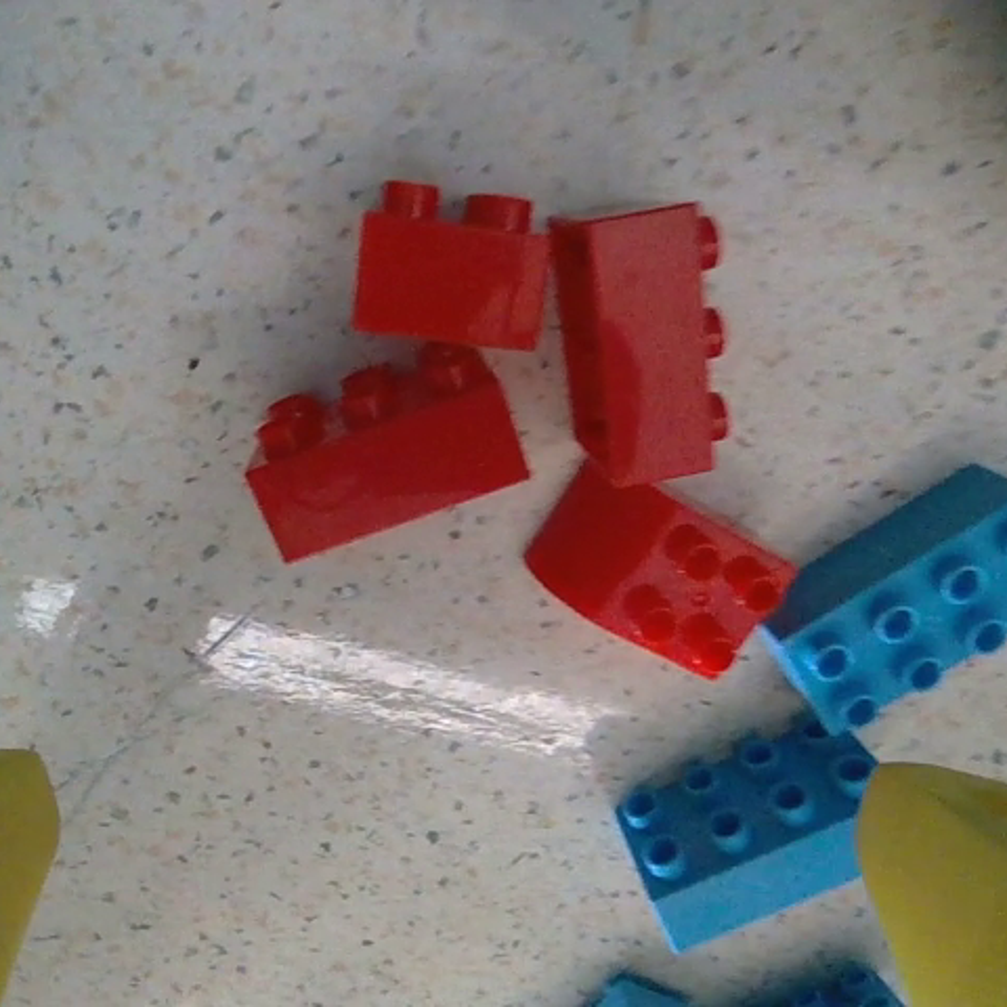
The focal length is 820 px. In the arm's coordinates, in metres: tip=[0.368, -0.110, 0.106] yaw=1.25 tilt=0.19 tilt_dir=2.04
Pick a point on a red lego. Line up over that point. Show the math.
Red lego: at (416, 441)
Where the gripper would land: (399, 517)
Offset right in the image ~ 0.001 m
Offset up in the image ~ 0.026 m
Image right, in the arm's axes = (cos(yaw), sin(yaw)) = (cos(1.25), sin(1.25)) = (0.315, 0.949)
Image up, in the arm's axes = (-sin(yaw), cos(yaw)) = (-0.949, 0.315)
Move = offset right * image right + offset up * image up = 0.001 * (0.315, 0.949) + 0.026 * (-0.949, 0.315) = (-0.024, 0.009) m
New position = tip + move = (0.368, -0.110) + (-0.024, 0.009) = (0.344, -0.101) m
Length of the move = sqrt((-0.024)**2 + 0.009**2) = 0.026 m
Lined up to begin with (within 0.02 m)? 0.026 >= 0.02, so no
